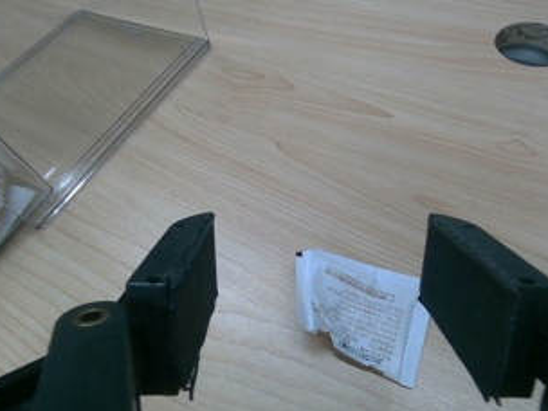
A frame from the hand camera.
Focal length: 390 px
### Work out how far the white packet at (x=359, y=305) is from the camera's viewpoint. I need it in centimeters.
18.0 cm.

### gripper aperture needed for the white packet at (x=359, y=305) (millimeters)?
60 mm.

